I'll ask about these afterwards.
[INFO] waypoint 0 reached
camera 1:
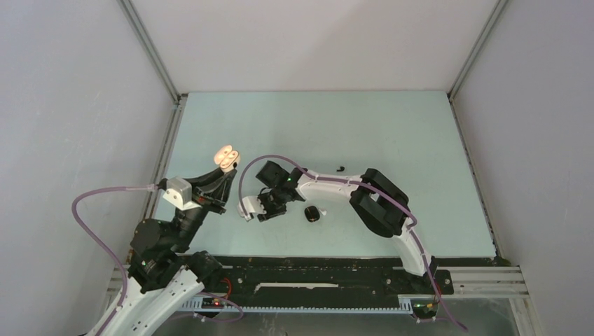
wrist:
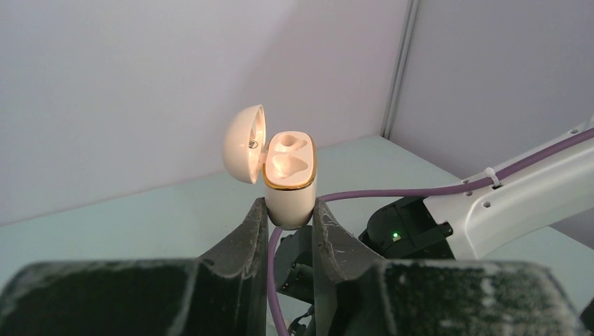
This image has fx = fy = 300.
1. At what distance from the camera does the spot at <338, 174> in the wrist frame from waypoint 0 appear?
~860 mm.
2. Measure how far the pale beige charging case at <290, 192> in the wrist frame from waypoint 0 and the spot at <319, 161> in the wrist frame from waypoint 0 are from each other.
~803 mm.
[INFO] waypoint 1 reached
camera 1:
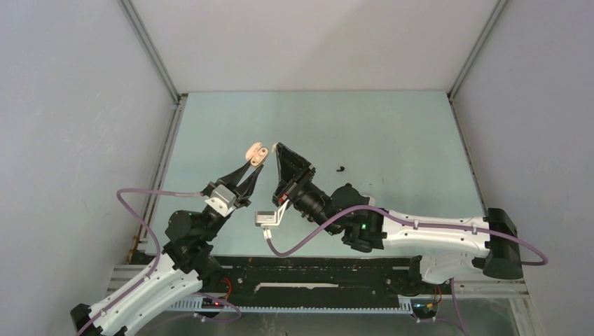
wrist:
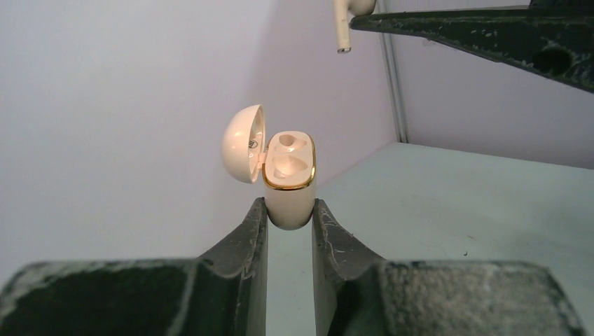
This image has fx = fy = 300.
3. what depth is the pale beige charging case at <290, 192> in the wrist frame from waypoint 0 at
~117 mm.
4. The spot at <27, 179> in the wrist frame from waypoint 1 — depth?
~532 mm.
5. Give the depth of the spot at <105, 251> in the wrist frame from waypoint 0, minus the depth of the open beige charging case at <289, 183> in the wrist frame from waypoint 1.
448 mm.
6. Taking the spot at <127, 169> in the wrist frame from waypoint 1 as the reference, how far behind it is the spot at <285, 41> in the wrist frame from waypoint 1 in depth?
~136 mm.
